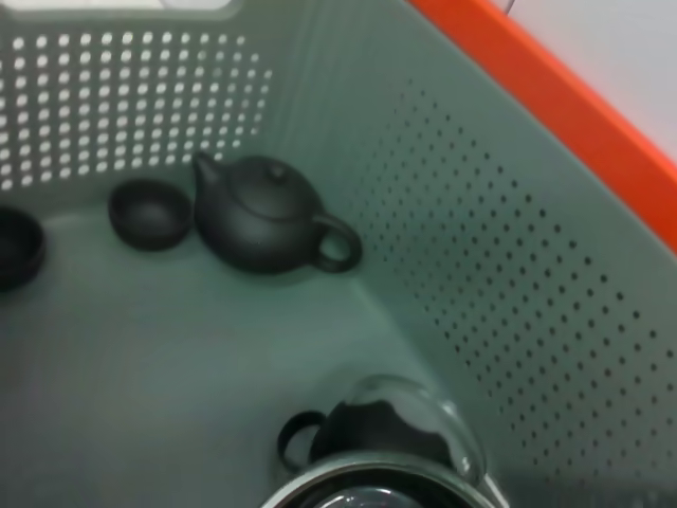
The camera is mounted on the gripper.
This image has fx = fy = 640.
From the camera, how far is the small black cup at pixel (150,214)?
0.382 m.
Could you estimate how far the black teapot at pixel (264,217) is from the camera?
0.372 m.
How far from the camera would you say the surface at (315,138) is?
0.394 m.
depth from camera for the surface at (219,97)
0.358 m.
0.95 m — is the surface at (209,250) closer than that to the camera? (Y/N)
Y.
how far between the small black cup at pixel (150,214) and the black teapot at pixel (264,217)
0.070 m.
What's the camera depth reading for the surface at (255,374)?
0.352 m.
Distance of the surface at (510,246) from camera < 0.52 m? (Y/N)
Y.
